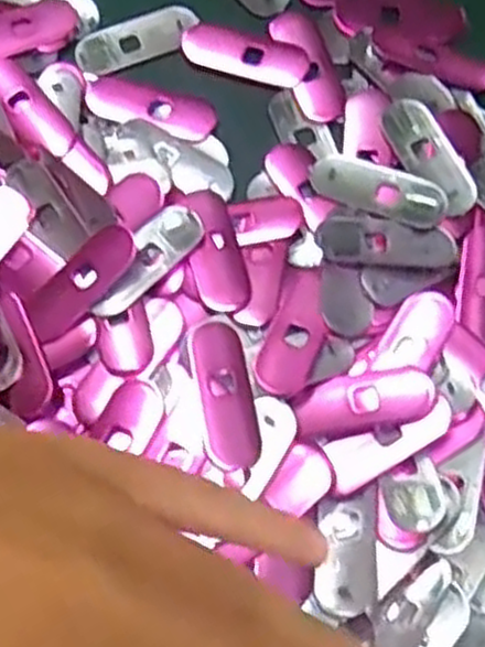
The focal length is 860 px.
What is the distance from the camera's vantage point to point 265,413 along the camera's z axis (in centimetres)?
28.1

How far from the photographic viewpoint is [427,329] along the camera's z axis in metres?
0.289

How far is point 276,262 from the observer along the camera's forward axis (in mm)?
306

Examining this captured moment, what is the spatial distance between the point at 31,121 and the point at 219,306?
10.2cm

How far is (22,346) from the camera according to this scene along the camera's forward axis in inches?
11.54

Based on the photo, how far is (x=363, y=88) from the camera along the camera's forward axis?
1.095ft

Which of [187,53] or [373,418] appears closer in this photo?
[373,418]

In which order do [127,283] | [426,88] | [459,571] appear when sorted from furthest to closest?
[426,88] → [127,283] → [459,571]

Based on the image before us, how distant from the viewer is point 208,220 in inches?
12.16

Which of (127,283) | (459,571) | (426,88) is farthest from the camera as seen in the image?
(426,88)

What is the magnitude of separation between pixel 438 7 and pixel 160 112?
0.392 ft

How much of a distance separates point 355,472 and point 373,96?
5.68 inches

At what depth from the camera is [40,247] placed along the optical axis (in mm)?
302

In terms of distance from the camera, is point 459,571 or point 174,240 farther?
point 174,240

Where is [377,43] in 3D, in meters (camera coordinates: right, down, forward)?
(0.052, -0.109, 0.338)

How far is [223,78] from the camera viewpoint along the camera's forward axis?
0.336m

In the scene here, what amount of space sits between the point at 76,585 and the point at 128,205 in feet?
0.541

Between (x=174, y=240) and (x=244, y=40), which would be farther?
(x=244, y=40)

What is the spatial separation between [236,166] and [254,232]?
30 millimetres

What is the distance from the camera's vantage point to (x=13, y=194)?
0.304m

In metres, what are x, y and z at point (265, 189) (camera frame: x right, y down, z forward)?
(0.008, -0.050, 0.319)

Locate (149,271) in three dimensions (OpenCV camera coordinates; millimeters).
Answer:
(-33, -18, 300)

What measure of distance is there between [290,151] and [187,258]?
0.060m
